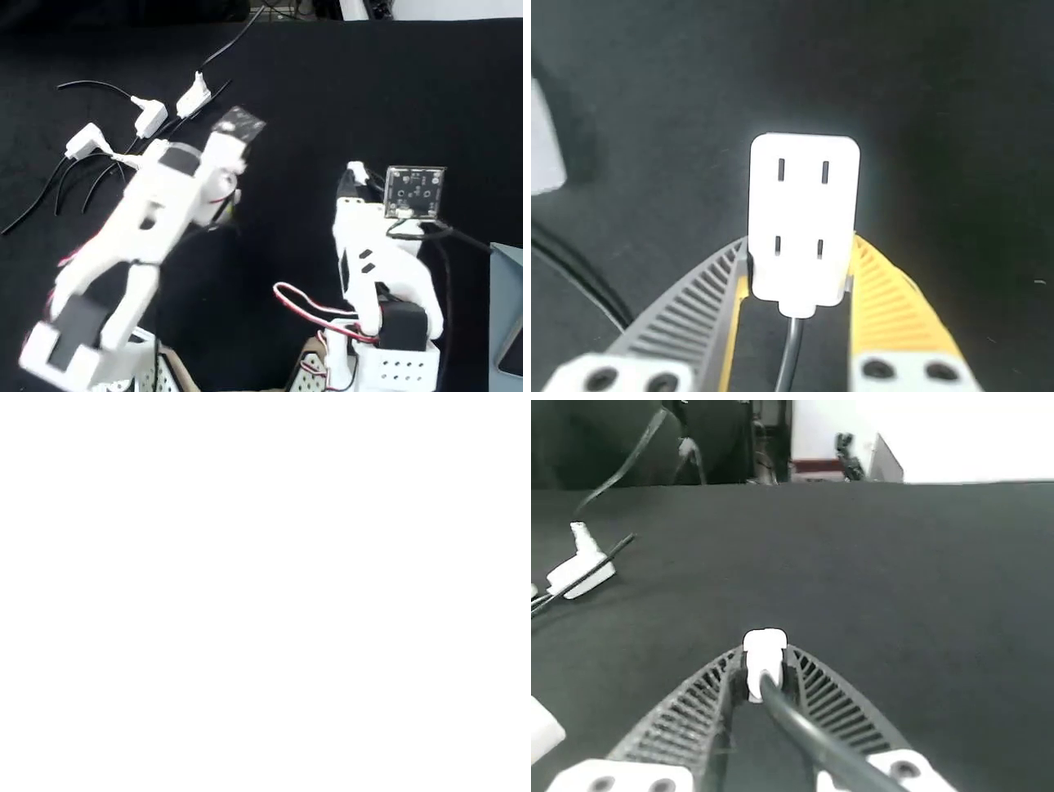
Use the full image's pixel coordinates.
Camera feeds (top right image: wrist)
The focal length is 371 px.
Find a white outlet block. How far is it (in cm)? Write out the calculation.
Location: (804, 221)
Opposite edges: (798, 317), (806, 134)
Size in the image = √((806 − 798)² + (317 − 134)²) = 183 px
True size ≈ 6.0 cm
Distance from the camera = focal length × true size ÷ size in the image = 371 × 6.0 ÷ 183 = 12.2 cm
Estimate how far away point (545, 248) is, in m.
0.186
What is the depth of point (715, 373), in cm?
8.3
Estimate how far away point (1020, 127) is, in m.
0.162
